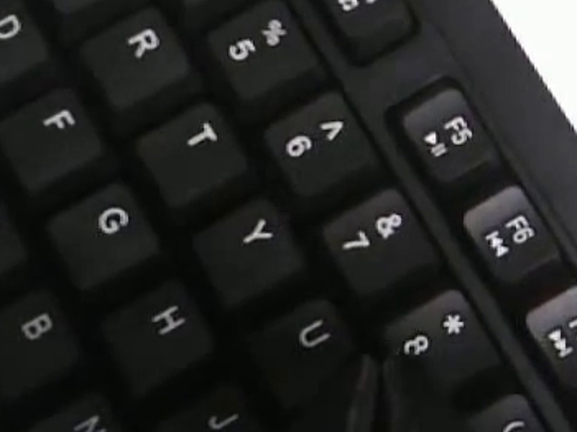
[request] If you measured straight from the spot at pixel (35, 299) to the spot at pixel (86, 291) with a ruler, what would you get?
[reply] around 8 millimeters
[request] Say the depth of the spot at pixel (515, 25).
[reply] around 151 millimeters
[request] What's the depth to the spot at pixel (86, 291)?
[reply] around 135 millimeters
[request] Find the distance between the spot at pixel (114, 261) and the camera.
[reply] around 136 millimeters
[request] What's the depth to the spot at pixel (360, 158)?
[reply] around 133 millimeters
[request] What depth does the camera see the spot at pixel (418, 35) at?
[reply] around 138 millimeters
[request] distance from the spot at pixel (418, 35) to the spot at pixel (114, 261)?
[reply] around 63 millimeters
